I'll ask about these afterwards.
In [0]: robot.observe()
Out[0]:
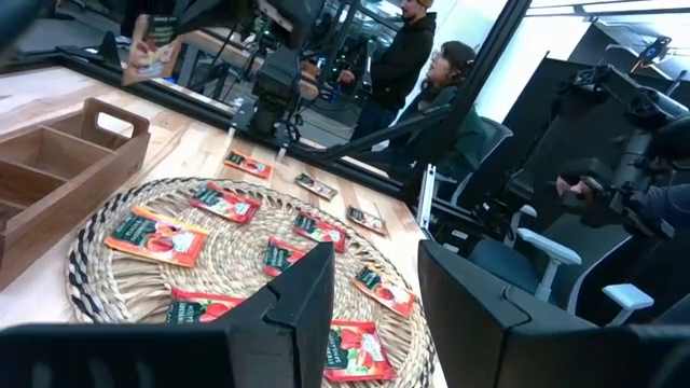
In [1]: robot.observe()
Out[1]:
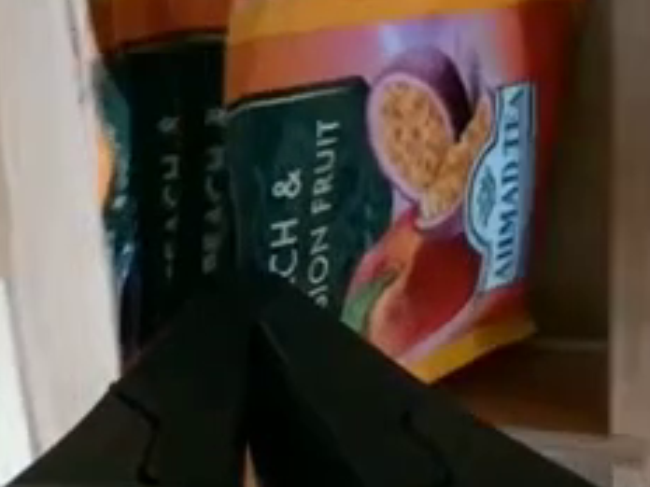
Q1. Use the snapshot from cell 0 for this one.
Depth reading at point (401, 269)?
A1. 53.1 cm.

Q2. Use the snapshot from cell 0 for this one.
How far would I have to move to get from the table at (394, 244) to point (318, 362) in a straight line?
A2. 52.8 cm.

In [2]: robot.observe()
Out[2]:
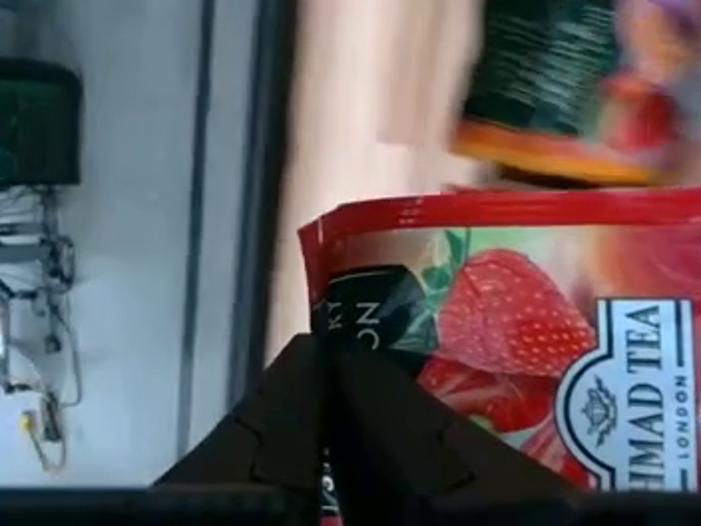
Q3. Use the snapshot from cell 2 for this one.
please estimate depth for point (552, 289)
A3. 9.7 cm.

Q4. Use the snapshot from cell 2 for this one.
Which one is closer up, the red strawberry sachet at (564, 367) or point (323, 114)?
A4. The red strawberry sachet at (564, 367).

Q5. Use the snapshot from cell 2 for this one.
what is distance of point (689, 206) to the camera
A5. 9.5 cm.

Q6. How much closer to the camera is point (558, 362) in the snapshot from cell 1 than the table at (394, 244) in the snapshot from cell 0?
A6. 43.5 cm.

